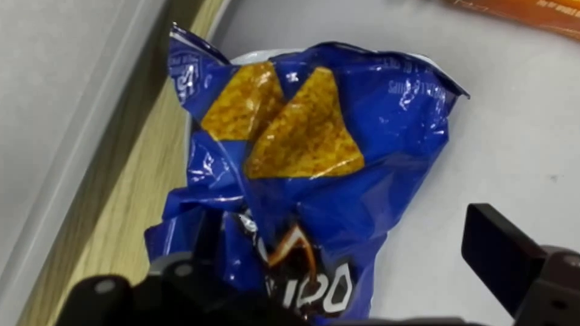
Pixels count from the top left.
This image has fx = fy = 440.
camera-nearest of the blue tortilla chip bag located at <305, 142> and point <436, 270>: the blue tortilla chip bag located at <305, 142>
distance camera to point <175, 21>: 0.200 m
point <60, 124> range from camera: 0.200 m
